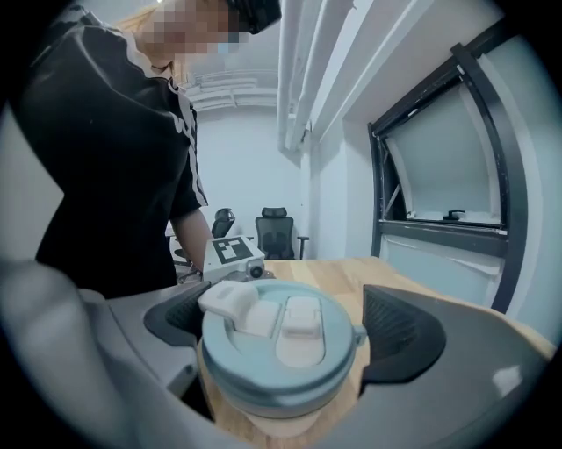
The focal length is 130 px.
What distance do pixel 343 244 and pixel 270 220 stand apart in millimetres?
1051

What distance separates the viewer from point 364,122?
2.981 ft

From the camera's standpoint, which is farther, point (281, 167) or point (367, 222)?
point (281, 167)

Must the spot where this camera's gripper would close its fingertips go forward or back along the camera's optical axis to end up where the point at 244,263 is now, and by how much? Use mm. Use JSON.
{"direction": "forward", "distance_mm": 67}

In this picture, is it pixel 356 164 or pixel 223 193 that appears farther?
pixel 223 193

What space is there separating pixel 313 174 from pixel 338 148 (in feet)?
1.97

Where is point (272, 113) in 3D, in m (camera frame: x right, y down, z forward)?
(-0.179, -1.921, 1.960)

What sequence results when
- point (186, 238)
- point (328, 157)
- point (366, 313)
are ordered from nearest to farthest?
point (366, 313)
point (186, 238)
point (328, 157)

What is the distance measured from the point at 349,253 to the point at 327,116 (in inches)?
54.96

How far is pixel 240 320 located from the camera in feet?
0.20

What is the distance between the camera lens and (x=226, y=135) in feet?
6.39

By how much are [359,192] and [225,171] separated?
1956 mm

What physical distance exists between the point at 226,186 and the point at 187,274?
1.48 metres

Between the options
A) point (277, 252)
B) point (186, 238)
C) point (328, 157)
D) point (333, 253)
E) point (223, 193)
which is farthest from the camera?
point (223, 193)

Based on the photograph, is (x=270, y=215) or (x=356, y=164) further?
(x=270, y=215)

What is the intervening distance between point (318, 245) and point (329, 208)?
0.58 meters

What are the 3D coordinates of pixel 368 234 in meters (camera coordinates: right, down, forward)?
(0.722, 0.110, 1.000)

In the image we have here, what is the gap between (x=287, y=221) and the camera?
181.5cm

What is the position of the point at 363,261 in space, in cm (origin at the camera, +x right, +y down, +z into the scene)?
(42.0, 21.1, 61.4)

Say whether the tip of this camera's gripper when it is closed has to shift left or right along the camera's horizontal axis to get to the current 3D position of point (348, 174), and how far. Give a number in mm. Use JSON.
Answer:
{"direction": "right", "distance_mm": 529}

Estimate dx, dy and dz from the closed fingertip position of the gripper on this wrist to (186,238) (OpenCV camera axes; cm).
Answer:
(-21.8, -1.2, 16.2)

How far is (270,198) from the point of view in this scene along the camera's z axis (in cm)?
205.3

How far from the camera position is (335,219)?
3.895ft

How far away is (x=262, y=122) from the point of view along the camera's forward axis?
1.97 m

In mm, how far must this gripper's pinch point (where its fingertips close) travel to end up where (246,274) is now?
83

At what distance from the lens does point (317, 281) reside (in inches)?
17.19

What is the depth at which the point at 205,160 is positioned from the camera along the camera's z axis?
1960 mm
